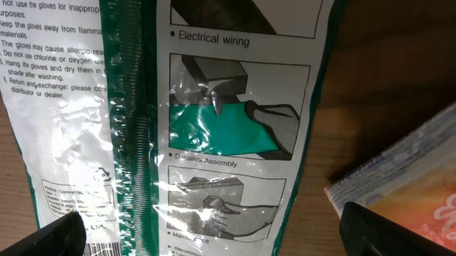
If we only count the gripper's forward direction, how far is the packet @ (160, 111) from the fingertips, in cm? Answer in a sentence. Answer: Moving straight along its axis, the tool tip reaches the level of the packet @ (160, 111) after 2.2 centimetres.
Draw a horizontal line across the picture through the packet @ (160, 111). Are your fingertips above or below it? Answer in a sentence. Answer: The fingertips appear below the packet @ (160, 111) in the picture.
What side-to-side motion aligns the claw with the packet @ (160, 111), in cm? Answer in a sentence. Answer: The left-right offset of the packet @ (160, 111) with respect to the end effector is 1.8 centimetres to the left.
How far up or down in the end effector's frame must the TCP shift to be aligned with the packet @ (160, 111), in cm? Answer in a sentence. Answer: The TCP, moving up or down in the tool frame to center on the packet @ (160, 111), needs to go 3.9 centimetres up.
